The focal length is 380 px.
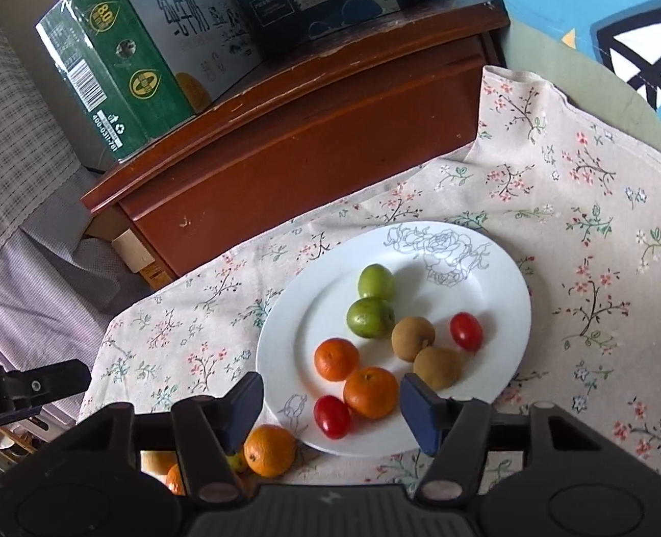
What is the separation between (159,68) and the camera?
291 mm

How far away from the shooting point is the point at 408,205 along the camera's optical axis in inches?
14.62

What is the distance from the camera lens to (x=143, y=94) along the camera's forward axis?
30.5cm

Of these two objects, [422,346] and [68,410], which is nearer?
[422,346]

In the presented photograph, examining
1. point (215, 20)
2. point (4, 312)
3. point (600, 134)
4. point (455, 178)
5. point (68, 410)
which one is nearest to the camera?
point (600, 134)

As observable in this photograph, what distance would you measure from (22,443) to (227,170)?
86.0 cm

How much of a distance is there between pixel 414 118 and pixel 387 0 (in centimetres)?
22.6

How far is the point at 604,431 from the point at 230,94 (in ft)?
1.350

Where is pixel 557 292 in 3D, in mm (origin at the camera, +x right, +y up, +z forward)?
(158, -15, 230)

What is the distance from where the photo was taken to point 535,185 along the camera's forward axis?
30.9cm

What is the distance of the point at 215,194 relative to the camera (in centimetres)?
39.3

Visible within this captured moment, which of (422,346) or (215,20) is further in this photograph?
(215,20)

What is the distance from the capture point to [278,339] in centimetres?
29.6

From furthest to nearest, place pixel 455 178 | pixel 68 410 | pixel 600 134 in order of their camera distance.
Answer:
pixel 68 410 > pixel 455 178 > pixel 600 134

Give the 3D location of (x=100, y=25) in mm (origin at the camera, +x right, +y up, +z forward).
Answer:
(-214, 233, 253)

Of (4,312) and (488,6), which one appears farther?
(4,312)

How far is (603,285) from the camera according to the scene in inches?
8.44

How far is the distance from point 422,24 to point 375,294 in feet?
0.797

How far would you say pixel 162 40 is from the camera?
29.0 cm

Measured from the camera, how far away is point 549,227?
266mm

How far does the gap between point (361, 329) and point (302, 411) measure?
2.66 inches

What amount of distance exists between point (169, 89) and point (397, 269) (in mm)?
266

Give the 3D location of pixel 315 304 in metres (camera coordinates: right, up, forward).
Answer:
(-0.012, -0.030, 0.315)
